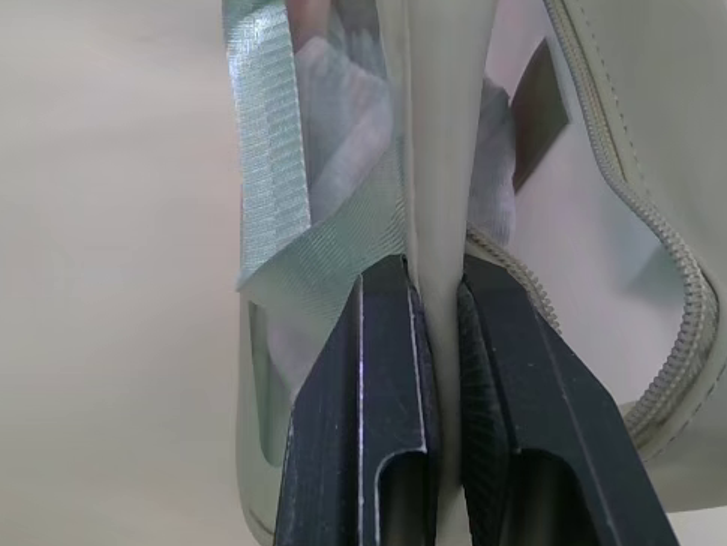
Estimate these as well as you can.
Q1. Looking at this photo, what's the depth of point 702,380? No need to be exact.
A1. ~3 inches.

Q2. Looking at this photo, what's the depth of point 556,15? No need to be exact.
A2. ~5 inches.

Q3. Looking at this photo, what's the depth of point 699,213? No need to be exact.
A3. ~4 inches.

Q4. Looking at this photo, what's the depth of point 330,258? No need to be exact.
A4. ~4 inches.

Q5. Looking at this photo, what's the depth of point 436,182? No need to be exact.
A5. ~3 inches.

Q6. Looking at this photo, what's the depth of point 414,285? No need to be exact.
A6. ~3 inches.

